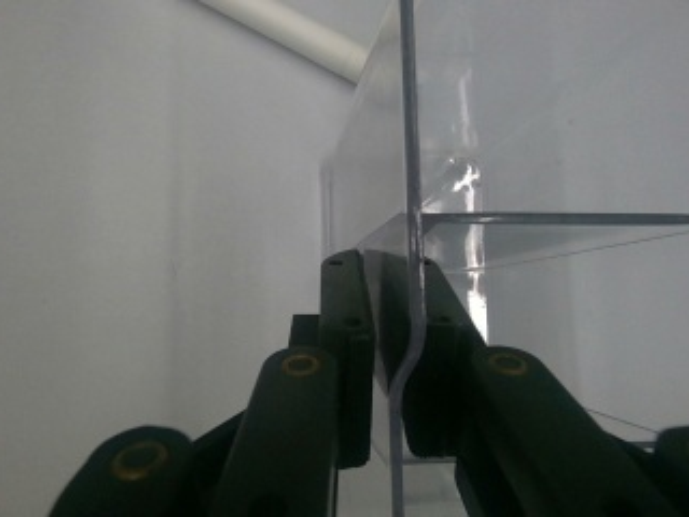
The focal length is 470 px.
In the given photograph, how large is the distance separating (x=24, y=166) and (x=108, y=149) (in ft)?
0.09

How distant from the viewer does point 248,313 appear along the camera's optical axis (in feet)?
0.54

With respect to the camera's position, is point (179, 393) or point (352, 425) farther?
point (179, 393)

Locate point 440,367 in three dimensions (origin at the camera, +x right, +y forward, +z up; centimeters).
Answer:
(1.5, 7.7, -1.8)

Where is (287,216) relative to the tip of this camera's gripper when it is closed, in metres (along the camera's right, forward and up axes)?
(-0.025, 0.059, 0.022)

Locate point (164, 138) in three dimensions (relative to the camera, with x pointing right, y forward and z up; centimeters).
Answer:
(-6.4, 16.4, 4.3)

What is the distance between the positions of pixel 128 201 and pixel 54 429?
0.256 feet

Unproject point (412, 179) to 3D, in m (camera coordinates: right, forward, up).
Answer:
(0.011, 0.080, 0.013)

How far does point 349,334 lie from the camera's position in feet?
0.25

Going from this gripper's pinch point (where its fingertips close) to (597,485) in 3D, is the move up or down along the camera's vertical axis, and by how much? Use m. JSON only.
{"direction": "down", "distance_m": 0.017}

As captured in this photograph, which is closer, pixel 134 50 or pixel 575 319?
pixel 134 50

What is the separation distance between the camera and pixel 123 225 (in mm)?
158

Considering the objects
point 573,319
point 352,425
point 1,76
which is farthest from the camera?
point 573,319

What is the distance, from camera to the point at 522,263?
19.1cm

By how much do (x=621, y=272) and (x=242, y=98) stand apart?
0.17m

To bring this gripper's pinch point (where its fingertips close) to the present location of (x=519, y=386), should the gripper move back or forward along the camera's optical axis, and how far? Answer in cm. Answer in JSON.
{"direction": "back", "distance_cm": 4.6}

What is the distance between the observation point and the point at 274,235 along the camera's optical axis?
0.556ft

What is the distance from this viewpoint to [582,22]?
214mm

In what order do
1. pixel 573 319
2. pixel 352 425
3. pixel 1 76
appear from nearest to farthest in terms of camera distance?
pixel 352 425
pixel 1 76
pixel 573 319

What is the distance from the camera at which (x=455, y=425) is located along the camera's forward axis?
77 millimetres

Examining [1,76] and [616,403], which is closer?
[1,76]

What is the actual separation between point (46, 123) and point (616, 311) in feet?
0.76

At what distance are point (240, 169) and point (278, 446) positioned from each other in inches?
5.13

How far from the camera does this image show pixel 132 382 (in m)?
0.15

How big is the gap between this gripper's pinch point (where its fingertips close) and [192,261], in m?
0.07

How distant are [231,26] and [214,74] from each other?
0.02m

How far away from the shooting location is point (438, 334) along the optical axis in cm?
7.6
